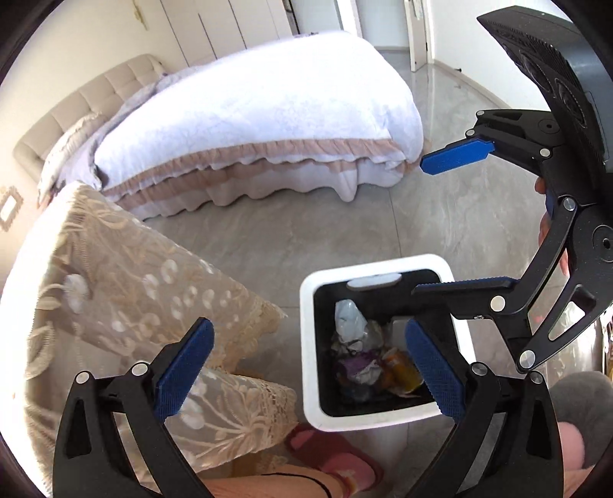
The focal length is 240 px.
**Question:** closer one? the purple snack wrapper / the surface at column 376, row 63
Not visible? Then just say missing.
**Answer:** the purple snack wrapper

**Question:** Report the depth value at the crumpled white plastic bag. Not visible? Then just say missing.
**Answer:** About 37.5 cm from the camera.

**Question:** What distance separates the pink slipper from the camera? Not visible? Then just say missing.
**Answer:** Roughly 35.8 cm from the viewpoint.

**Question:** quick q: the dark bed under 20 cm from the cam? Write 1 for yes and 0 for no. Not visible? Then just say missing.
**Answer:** missing

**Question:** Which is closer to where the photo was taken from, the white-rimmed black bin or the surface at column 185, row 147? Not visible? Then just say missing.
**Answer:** Pretty sure it's the white-rimmed black bin.

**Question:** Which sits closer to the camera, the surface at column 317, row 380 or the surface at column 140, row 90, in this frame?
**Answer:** The surface at column 317, row 380, it seems.

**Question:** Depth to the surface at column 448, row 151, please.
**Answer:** 13.1 cm, roughly.

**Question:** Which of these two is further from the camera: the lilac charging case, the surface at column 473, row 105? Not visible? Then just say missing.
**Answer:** missing

